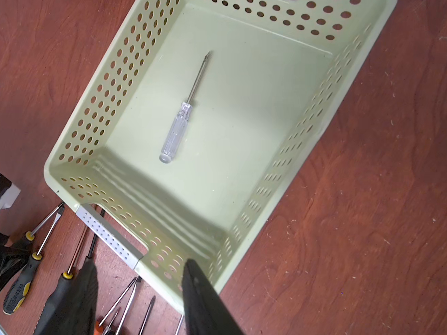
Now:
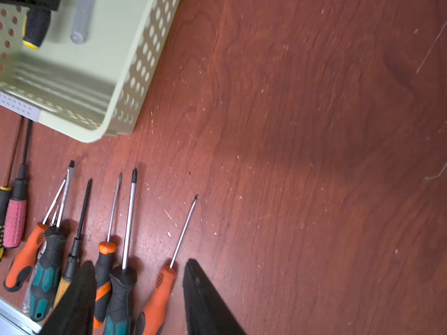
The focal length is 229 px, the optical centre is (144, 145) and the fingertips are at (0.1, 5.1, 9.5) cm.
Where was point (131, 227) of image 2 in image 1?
out of view
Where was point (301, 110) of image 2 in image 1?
[397, 315]
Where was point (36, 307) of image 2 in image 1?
out of view
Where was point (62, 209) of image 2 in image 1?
[123, 319]
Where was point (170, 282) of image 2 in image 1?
out of view
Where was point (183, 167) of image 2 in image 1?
[255, 323]
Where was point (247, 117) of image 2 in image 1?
[333, 299]
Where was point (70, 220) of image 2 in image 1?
[126, 329]
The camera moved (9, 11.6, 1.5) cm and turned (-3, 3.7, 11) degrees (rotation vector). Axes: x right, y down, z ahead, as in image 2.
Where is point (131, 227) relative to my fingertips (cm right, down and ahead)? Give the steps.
Match in image 1: out of view, so can't triangulate
Depth ≈ 24.3 cm
Right of the camera ≈ -1.3 cm
Down from the camera ≈ 8.2 cm
From the fingertips = (right, down, depth) − fingertips = (-1.3, 8.2, 24.3) − (0.1, 5.1, 9.5) = (-1.4, 3.1, 14.8) cm
Between the fingers? no
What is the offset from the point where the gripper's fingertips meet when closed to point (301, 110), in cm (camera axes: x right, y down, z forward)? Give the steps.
Match in image 1: (397, 315)
Lens distortion: small, but non-square pixels can throw off triangulation
Depth ≈ 21.0 cm
Right of the camera ≈ 14.5 cm
Down from the camera ≈ -3.0 cm
From the fingertips = (right, down, depth) − fingertips = (14.5, -3.0, 21.0) − (0.1, 5.1, 9.5) = (14.4, -8.1, 11.5) cm
Between the fingers? no
